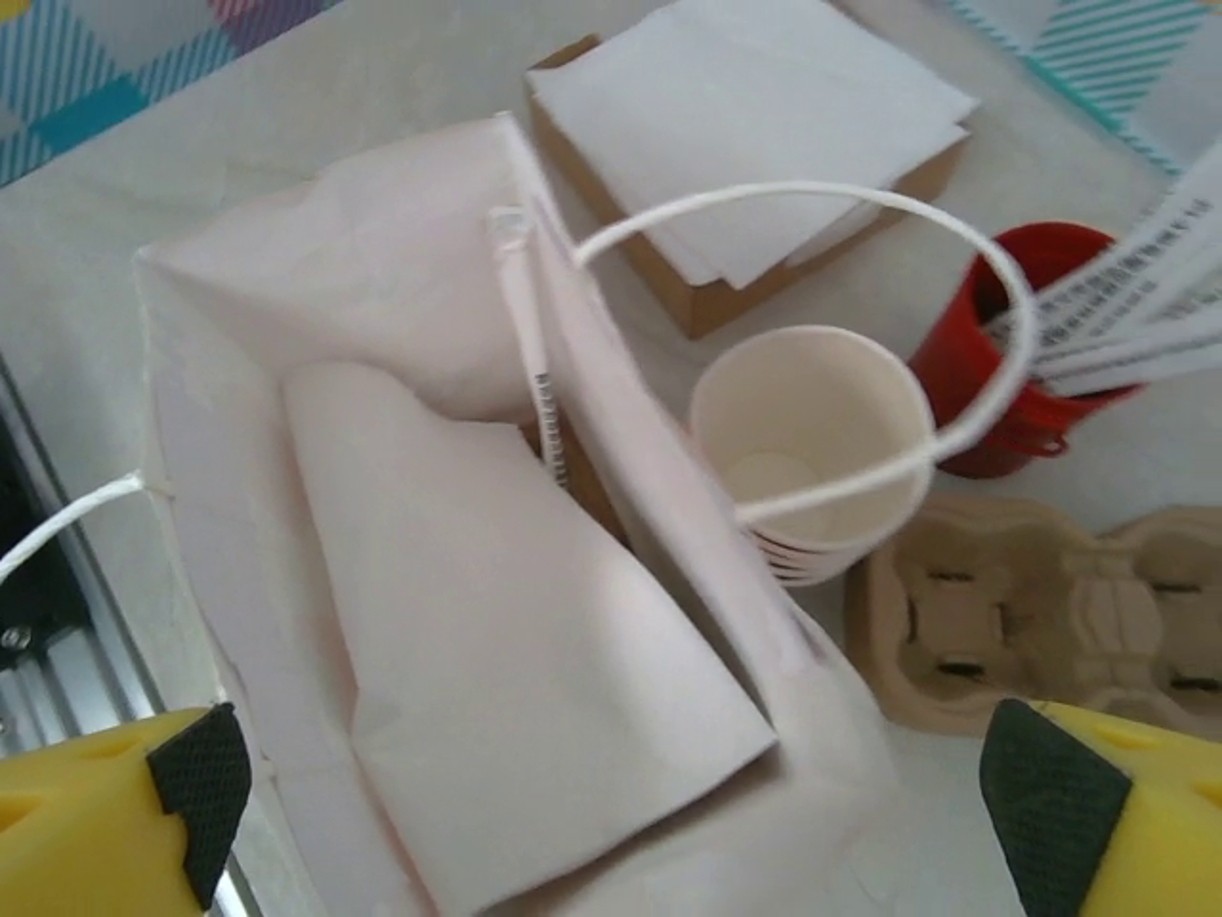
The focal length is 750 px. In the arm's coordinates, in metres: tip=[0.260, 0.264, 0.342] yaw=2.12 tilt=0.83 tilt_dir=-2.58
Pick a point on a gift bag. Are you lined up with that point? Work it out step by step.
Gift bag: pixel (697, 768)
Where the gripper would land, going straight down: (620, 750)
Gap right in the image ≈ 0.025 m
Gap up in the image ≈ -0.006 m
Image right, in the arm's axes = (cos(yaw), sin(yaw)) = (cos(2.12), sin(2.12)) = (-0.522, 0.853)
Image up, in the arm's axes = (-sin(yaw), cos(yaw)) = (-0.853, -0.522)
Move = gap right · image right + gap up · image up = 0.025 · (-0.522, 0.853) + (-0.006) · (-0.853, -0.522) = (-0.008, 0.024) m
Goal = tip + move = (0.260, 0.264) + (-0.008, 0.024) = (0.252, 0.288) m
Distance to move = √((-0.008)² + 0.024²) = 0.025 m
Lined up (within 0.02 m)? 0.025 ≥ 0.02, so no
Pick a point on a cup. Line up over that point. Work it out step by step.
Cup: pixel (804, 405)
Where the gripper would land, going straight down: (620, 750)
Gap right in the image ≈ 0.082 m
Gap up in the image ≈ 0.140 m
Image right, in the arm's axes = (cos(yaw), sin(yaw)) = (cos(2.12), sin(2.12)) = (-0.522, 0.853)
Image up, in the arm's axes = (-sin(yaw), cos(yaw)) = (-0.853, -0.522)
Move = gap right · image right + gap up · image up = 0.082 · (-0.522, 0.853) + 0.140 · (-0.853, -0.522) = (-0.162, -0.003) m
Goal = tip + move = (0.260, 0.264) + (-0.162, -0.003) = (0.098, 0.261) m
Distance to move = √((-0.162)² + (-0.003)²) = 0.162 m
Lined up before moving (within 0.02 m)? 0.162 ≥ 0.02, so no
